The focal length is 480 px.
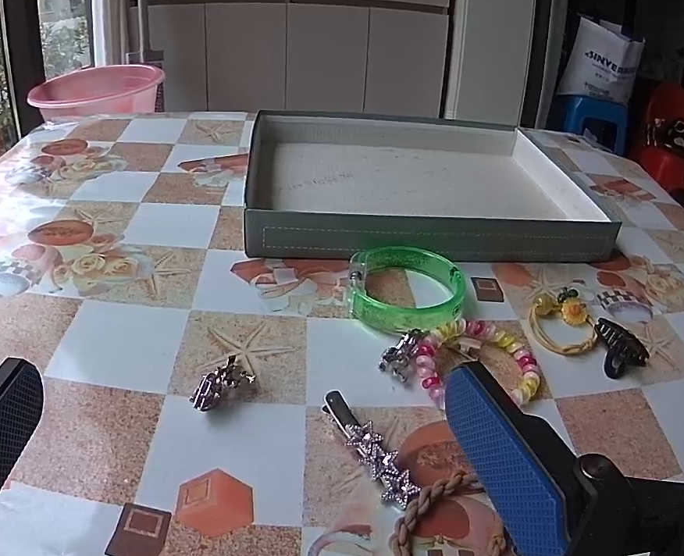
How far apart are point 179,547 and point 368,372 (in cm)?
12.5

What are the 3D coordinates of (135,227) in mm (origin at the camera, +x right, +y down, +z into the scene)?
(-150, -35, 327)

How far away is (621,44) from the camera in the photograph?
1388 mm

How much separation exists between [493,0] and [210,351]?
1567mm

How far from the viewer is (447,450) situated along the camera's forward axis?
0.206 metres

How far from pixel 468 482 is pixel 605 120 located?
73.29 inches

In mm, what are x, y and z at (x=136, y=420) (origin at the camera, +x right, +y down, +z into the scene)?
(-89, 67, 196)

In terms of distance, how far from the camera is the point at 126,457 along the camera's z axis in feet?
0.591

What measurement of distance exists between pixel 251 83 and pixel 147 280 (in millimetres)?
1501

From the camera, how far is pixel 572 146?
576 millimetres

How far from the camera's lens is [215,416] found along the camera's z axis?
20.7 centimetres

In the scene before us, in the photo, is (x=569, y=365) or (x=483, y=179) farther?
(x=483, y=179)

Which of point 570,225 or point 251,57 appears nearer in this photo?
point 570,225

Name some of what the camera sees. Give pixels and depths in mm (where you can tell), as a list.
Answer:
- table (94,315): 247 mm
- pink basin (98,89)
- braided tan hair tie (447,542)
- star hair clip (373,452): 193 mm
- yellow sunflower hair tie (568,323)
- green bangle (404,292)

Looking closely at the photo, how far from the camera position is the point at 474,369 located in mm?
110

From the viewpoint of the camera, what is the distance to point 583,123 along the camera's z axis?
5.361 feet

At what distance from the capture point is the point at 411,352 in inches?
9.62

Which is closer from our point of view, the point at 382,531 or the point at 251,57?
the point at 382,531
